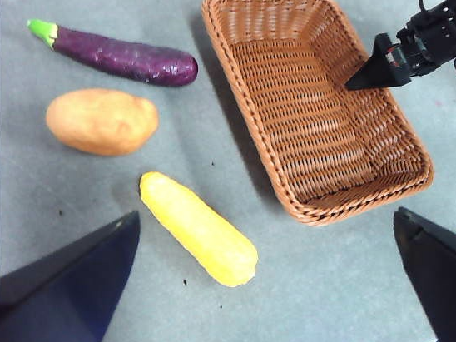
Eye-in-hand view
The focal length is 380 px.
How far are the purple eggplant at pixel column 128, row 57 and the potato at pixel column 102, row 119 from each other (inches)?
3.9 inches

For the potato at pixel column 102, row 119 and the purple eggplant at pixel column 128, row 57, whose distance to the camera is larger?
The purple eggplant

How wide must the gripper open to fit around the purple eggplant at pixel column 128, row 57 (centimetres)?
3.6 centimetres

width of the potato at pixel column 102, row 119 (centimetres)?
6.1 centimetres

